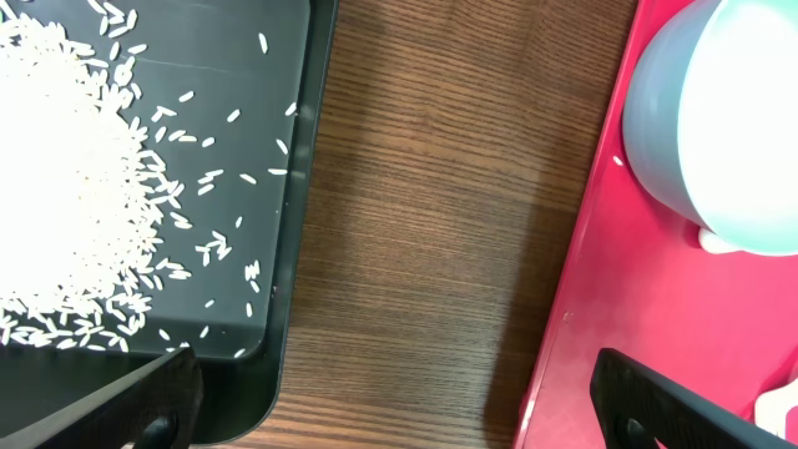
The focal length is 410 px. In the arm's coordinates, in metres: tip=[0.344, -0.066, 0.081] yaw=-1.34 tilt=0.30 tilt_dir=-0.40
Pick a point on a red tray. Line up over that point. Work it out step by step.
Red tray: pixel (693, 309)
Where the gripper would land: (362, 256)
Gap right in the picture ≈ 0.186 m
Gap up in the picture ≈ -0.040 m
Picture right, in the arm's axes = (cos(yaw), sin(yaw)) = (cos(-1.34), sin(-1.34)) = (0.229, -0.973)
Picture up, in the arm's axes = (-sin(yaw), cos(yaw)) = (0.973, 0.229)
Move = gap right × picture right + gap up × picture up = 0.186 × (0.229, -0.973) + (-0.040) × (0.973, 0.229) = (0.004, -0.190) m
Goal = tip + move = (0.344, -0.066) + (0.004, -0.190) = (0.348, -0.256) m
Distance to move = √(0.004² + (-0.190)²) = 0.190 m
Lined up to begin with (within 0.02 m)? 0.190 ≥ 0.02, so no
